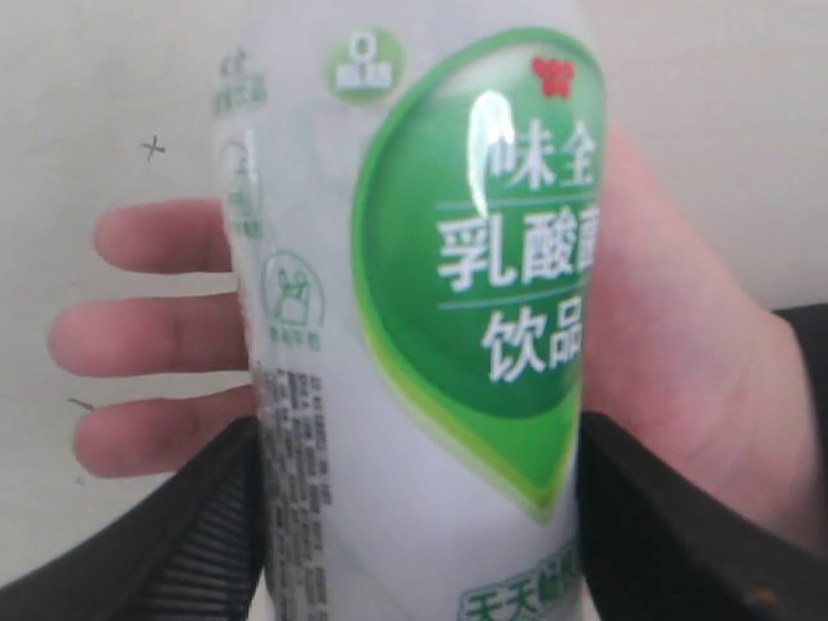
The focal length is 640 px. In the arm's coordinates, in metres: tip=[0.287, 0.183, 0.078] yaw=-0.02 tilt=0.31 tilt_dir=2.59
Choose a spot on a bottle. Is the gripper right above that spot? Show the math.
Bottle: at (427, 324)
Going straight down, the gripper lands at: (420, 464)
Error right in the picture ≈ 0.007 m
Error up in the picture ≈ 0.035 m
Picture right, in the arm's axes = (cos(yaw), sin(yaw)) = (cos(-0.02), sin(-0.02)) = (1.000, -0.020)
Picture up, in the arm's axes = (-sin(yaw), cos(yaw)) = (0.020, 1.000)
Move = error right * picture right + error up * picture up = 0.007 * (1.000, -0.020) + 0.035 * (0.020, 1.000) = (0.008, 0.035) m
Goal = tip + move = (0.287, 0.183) + (0.008, 0.035) = (0.295, 0.218) m
Distance to move = sqrt(0.008^2 + 0.035^2) = 0.036 m
Lined up (within 0.02 m)? 0.036 >= 0.02, so no
